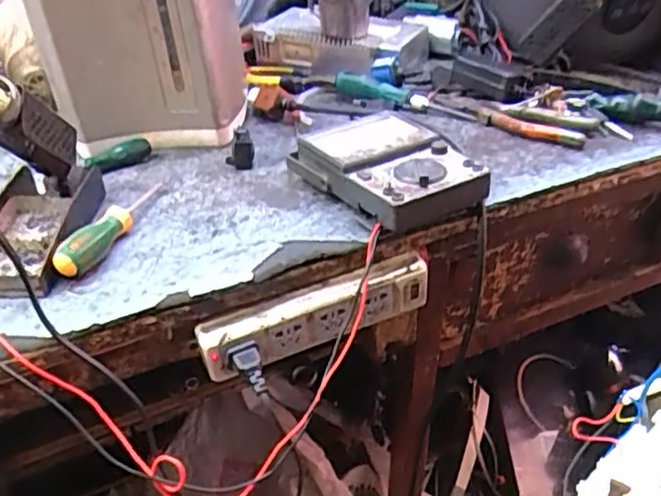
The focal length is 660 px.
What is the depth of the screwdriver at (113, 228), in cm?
59.4
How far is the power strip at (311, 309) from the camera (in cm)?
58.8
